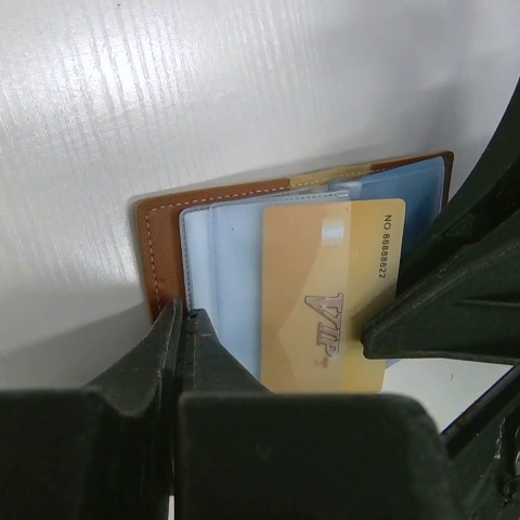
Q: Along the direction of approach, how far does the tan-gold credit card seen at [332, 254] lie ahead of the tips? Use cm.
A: 1.8 centimetres
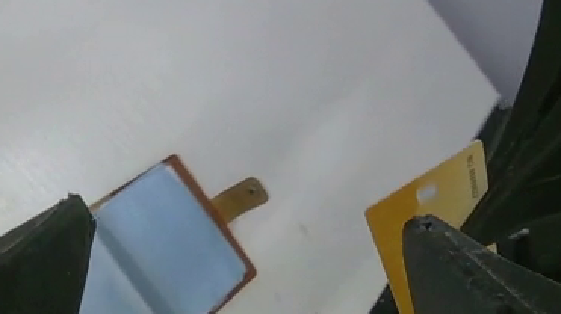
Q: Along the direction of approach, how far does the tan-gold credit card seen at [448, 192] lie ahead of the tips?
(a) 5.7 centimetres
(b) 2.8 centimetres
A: a
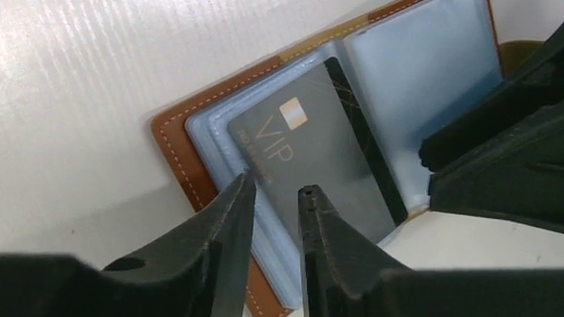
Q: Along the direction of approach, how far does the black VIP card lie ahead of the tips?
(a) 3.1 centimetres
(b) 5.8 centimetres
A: a
